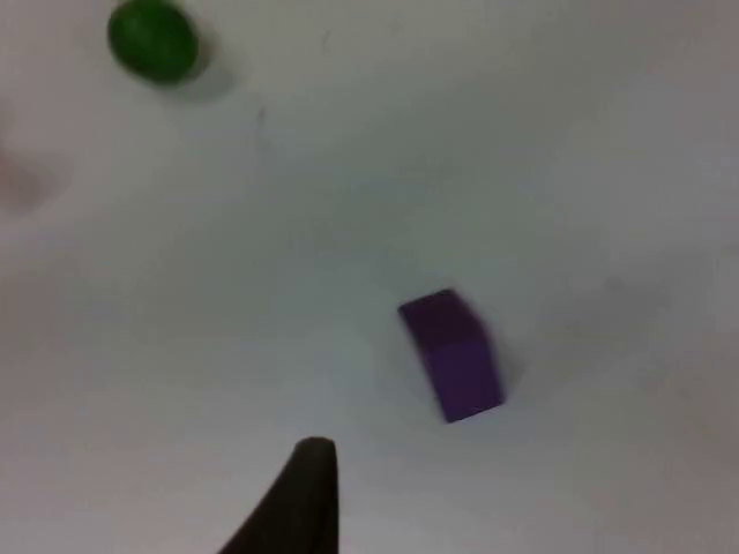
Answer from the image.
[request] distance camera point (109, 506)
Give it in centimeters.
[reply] 28.9 cm.
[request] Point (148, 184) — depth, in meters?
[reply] 0.331 m.
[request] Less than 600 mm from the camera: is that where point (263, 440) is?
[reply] Yes.
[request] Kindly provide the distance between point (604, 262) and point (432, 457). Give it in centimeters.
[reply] 12.1 cm.
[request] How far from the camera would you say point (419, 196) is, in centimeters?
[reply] 33.3 cm.
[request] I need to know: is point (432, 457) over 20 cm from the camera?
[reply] Yes.
